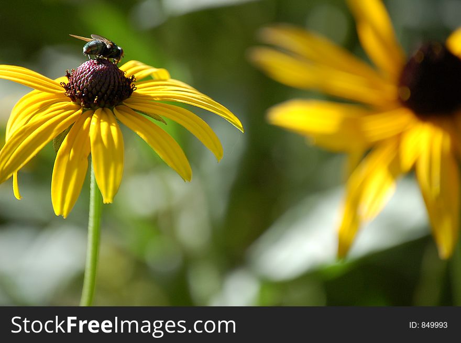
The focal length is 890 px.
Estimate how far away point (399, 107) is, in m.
0.224
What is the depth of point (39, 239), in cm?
27.1
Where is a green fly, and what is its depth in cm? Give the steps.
Pixel: (101, 47)
Edges: (69, 35), (122, 55)
Span in the image = √((122 − 69)² + (55 − 35)²) = 57 px
Actual span ≈ 1.0 cm
Distance = focal length × actual span ÷ span in the image = 890 × 1.0 ÷ 57 = 15.6 cm
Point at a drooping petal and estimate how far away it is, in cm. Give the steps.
Pixel: (321, 78)
Edges: (249, 56), (394, 99)
Span in the image = √((394 − 249)² + (99 − 56)²) = 151 px
Actual span ≈ 3.8 cm
Distance = focal length × actual span ÷ span in the image = 890 × 3.8 ÷ 151 = 22.4 cm
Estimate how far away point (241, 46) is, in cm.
29.4
